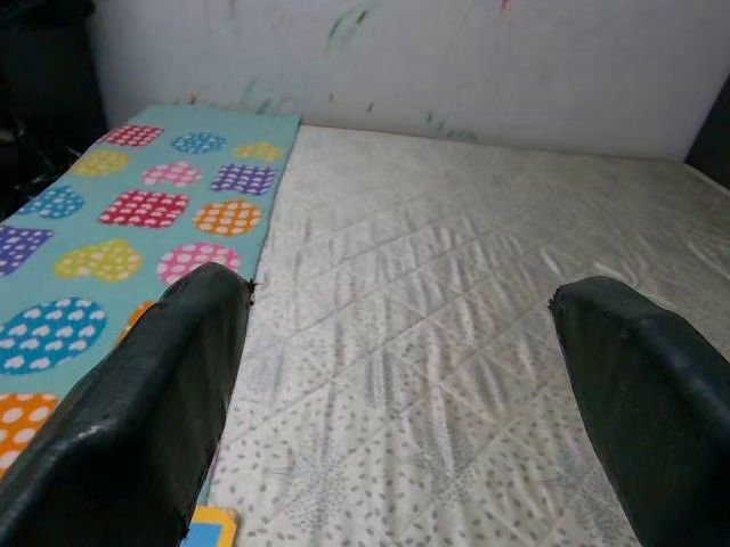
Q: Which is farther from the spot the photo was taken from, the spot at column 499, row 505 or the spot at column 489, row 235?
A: The spot at column 489, row 235
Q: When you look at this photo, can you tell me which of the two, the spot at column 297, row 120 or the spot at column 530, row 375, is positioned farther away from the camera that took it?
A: The spot at column 297, row 120
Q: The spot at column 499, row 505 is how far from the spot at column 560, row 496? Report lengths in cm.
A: ~7.3 cm
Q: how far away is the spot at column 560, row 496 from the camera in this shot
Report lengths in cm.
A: ~50.5 cm
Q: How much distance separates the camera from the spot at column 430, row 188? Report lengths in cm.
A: ~111.9 cm
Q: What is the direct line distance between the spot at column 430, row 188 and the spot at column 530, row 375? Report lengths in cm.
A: ~58.7 cm
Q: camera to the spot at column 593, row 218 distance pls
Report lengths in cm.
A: ~109.8 cm
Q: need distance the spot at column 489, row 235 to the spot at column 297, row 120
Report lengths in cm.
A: ~71.6 cm
